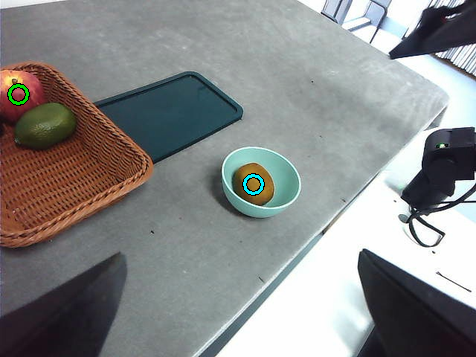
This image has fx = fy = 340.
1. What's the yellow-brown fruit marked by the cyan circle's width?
approx. 2.7 inches
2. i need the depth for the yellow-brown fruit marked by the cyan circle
approx. 19.5 inches
